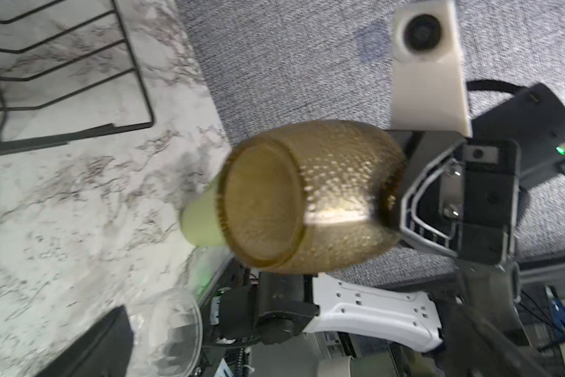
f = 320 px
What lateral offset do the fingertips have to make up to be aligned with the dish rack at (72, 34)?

25.1 centimeters left

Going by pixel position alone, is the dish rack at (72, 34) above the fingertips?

yes

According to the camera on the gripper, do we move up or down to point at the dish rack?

up

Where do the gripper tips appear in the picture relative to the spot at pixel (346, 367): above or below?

above

